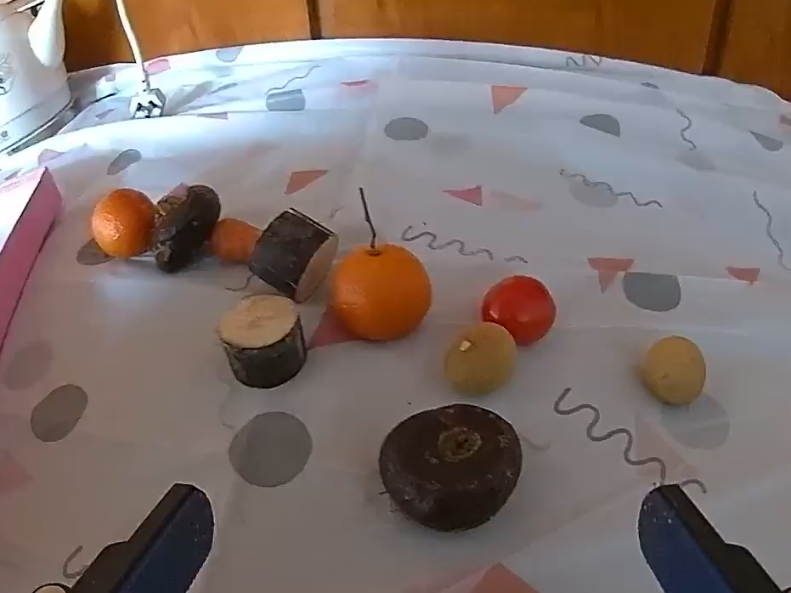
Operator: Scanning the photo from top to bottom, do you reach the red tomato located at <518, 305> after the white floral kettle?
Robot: yes
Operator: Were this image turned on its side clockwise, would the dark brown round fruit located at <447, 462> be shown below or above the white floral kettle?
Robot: below
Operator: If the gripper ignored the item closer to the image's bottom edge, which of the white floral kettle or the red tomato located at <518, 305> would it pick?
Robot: the white floral kettle
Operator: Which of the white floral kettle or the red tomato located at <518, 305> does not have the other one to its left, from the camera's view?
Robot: the white floral kettle
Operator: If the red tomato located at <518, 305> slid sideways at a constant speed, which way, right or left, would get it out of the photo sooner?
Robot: right
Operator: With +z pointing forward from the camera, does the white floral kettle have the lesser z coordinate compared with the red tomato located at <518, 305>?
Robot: no
